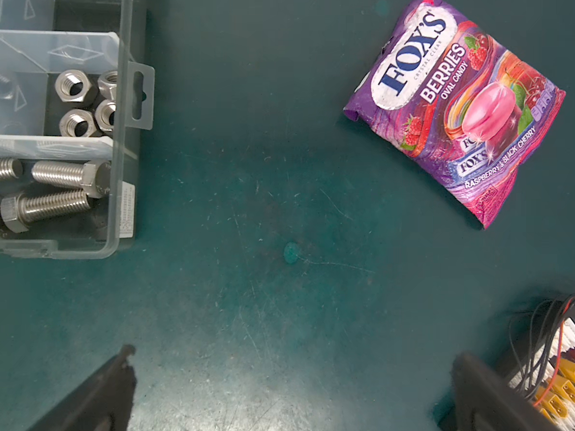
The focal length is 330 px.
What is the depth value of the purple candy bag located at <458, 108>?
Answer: about 25.4 cm
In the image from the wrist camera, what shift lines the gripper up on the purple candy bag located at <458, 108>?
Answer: 13.0 cm right, 2.4 cm up
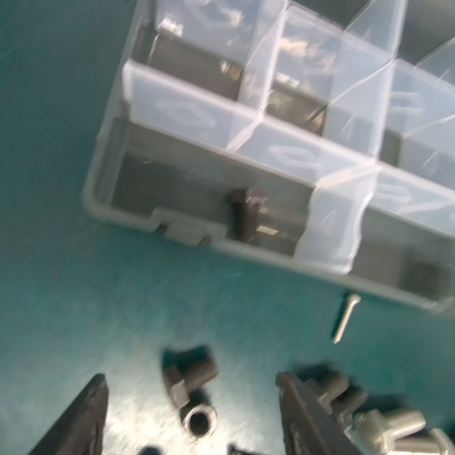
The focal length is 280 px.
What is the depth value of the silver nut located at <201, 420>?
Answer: about 18.0 cm
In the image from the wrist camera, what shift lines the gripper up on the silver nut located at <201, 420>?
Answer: 0.7 cm right, 9.2 cm down
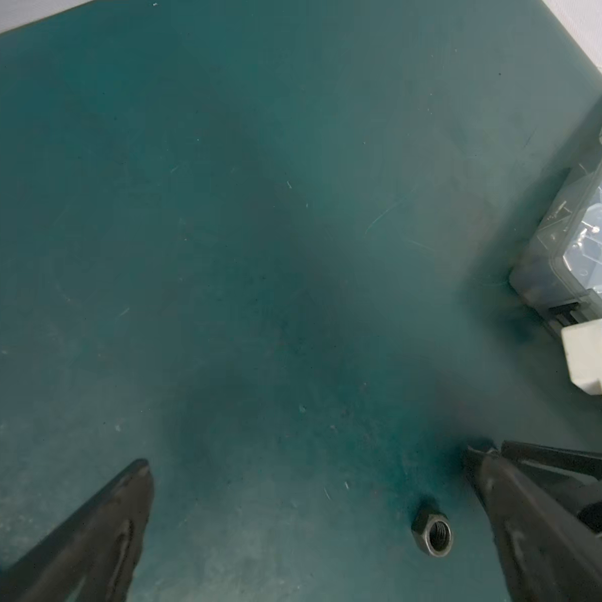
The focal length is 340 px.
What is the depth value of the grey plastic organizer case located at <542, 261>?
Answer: about 24.8 cm
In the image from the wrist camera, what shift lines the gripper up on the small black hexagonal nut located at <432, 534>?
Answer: 7.1 cm right, 12.6 cm down
